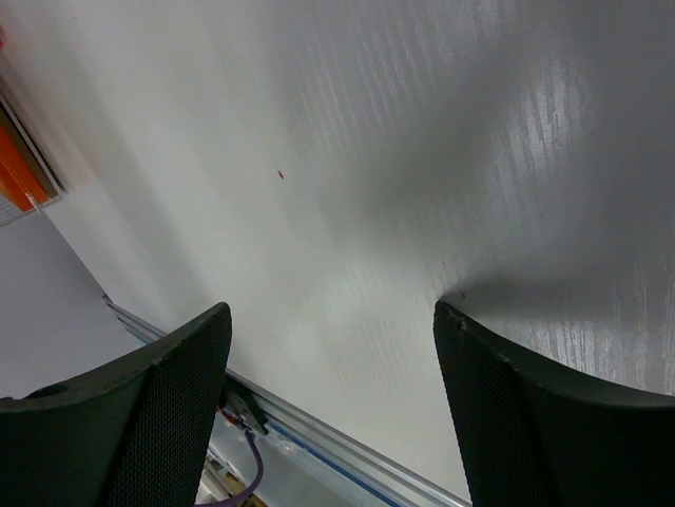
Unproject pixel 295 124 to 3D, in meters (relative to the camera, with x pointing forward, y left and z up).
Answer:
(0.140, 0.014, 0.044)

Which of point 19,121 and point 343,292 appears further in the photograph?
point 19,121

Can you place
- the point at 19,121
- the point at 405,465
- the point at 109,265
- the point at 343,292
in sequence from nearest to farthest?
the point at 343,292 < the point at 405,465 < the point at 19,121 < the point at 109,265

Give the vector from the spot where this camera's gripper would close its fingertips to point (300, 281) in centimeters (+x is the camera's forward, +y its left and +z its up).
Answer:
(5.5, 1.6, 0.7)

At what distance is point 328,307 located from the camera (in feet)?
0.66

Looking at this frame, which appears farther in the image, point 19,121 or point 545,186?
point 19,121

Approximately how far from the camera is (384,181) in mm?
129

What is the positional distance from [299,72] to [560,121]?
0.08 m

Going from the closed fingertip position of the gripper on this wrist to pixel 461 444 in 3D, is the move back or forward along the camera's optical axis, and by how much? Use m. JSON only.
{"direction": "back", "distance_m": 0.032}

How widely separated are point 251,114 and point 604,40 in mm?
112

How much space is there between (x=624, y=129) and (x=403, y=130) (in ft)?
0.17

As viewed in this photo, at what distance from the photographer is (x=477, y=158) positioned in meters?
0.10

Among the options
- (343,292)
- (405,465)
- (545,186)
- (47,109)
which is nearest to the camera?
(545,186)

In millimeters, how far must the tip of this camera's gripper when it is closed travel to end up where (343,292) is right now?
35

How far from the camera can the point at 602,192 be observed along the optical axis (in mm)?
90

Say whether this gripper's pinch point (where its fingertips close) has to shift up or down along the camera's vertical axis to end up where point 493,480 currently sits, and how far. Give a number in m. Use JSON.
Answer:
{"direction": "down", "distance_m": 0.031}

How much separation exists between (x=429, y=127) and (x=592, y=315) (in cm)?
6.6

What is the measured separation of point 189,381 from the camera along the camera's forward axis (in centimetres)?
10.4

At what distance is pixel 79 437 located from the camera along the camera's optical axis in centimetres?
6.0

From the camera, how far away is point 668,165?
3.13 inches

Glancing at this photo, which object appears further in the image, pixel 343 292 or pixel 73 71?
pixel 73 71

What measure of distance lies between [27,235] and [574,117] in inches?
28.01

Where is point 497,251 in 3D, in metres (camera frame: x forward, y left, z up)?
(0.117, -0.046, 0.001)

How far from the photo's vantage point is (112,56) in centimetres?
19.2

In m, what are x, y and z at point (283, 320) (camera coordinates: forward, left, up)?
(0.245, 0.031, -0.039)

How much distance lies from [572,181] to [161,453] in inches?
4.29

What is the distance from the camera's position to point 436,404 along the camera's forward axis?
7.42 inches
